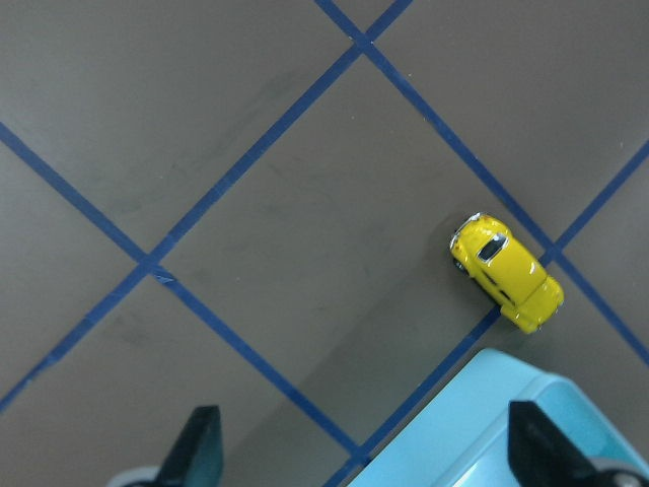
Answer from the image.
Q1. the yellow beetle car @ [485, 249] broader than 0.7 in
Reply YES or NO.
A1. YES.

